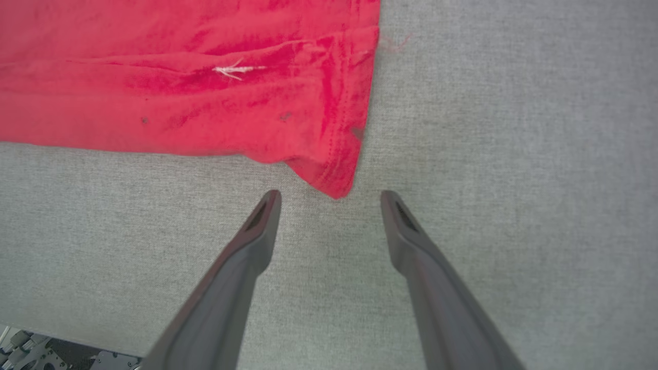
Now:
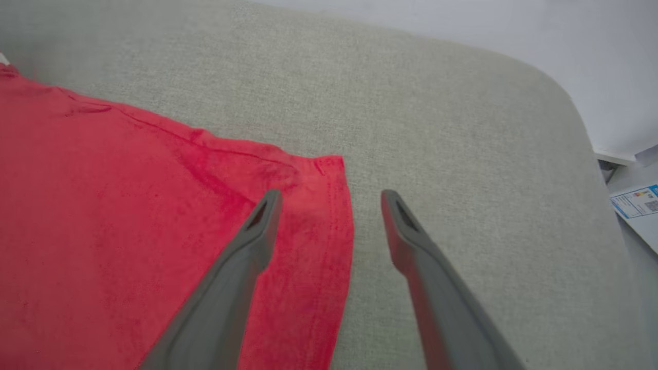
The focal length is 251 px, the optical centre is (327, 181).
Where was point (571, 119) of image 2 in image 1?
out of view
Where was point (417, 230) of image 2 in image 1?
on the gripper
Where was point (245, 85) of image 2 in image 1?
out of view
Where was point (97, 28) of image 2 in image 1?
out of view
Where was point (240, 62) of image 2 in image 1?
out of view
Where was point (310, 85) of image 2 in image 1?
out of view
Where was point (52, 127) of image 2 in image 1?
out of view
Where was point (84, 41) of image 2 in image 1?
out of view
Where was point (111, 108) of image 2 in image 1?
out of view
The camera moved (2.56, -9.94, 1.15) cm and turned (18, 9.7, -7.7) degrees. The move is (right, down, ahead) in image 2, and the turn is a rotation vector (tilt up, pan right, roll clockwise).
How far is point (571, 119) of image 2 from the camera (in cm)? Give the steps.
Same point in image 1: out of view, so can't triangulate
Estimated depth ~ 26.8 cm
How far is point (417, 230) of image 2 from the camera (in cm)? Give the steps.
Same point in image 1: it moves with the camera, so can't triangulate
Estimated depth ~ 8.5 cm
